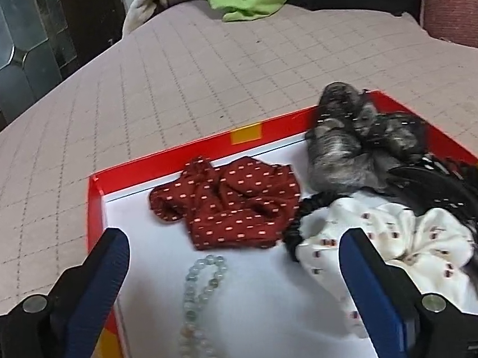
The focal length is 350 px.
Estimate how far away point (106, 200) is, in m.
0.250
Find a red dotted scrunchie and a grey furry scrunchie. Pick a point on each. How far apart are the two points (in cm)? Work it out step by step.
Red dotted scrunchie: pixel (231, 205), depth ≈ 20.7 cm
Grey furry scrunchie: pixel (350, 143), depth ≈ 22.4 cm
Difference across the image ≈ 8.8 cm
Depth difference = 22.4 - 20.7 = 1.7 cm
Straight-line distance = √(difference across the image² + depth difference²) = √(8.8² + 1.7²) = 9.0 cm
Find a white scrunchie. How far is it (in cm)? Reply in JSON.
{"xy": [395, 244], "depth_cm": 15.7}
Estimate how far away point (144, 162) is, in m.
0.249
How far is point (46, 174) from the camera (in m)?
0.295
